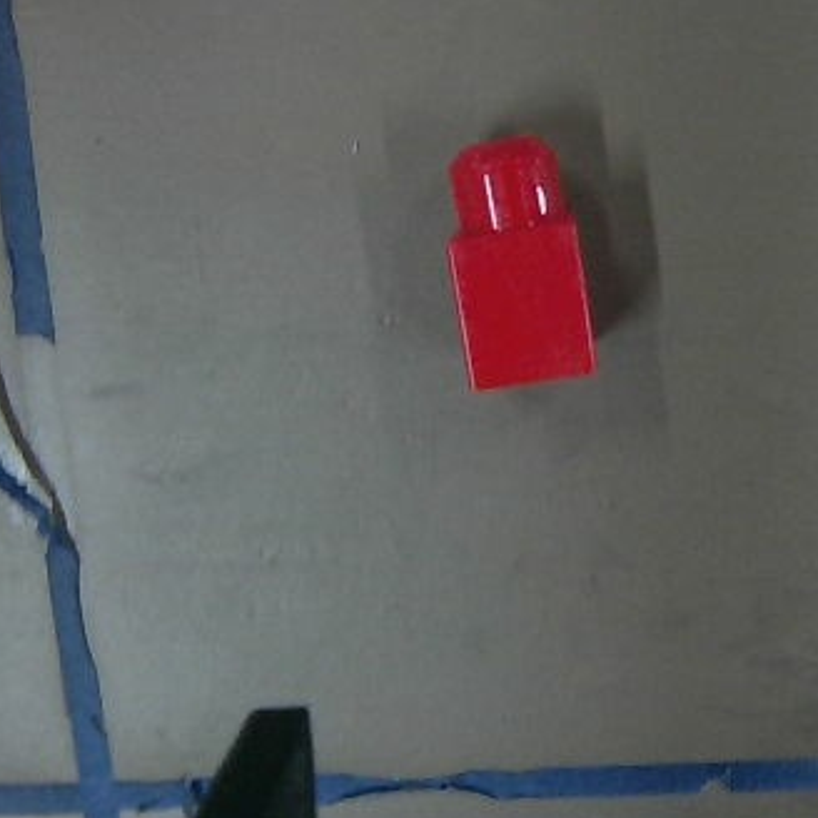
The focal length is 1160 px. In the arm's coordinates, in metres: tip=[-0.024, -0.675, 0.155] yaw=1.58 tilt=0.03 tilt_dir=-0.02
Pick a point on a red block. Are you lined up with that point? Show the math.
Red block: pixel (517, 265)
Where the gripper would land: (609, 449)
Gap right in the picture ≈ -0.022 m
Gap up in the picture ≈ 0.053 m
Picture right, in the arm's axes = (cos(yaw), sin(yaw)) = (cos(1.58), sin(1.58)) = (-0.009, 1.000)
Picture up, in the arm's axes = (-sin(yaw), cos(yaw)) = (-1.000, -0.009)
Move = gap right × picture right + gap up × picture up = -0.022 × (-0.009, 1.000) + 0.053 × (-1.000, -0.009) = (-0.053, -0.022) m
New position = tip + move = (-0.024, -0.675) + (-0.053, -0.022) = (-0.077, -0.697) m
Length of the move = √((-0.053)² + (-0.022)²) = 0.057 m
Lined up (within 0.02 m)? 0.057 ≥ 0.02, so no
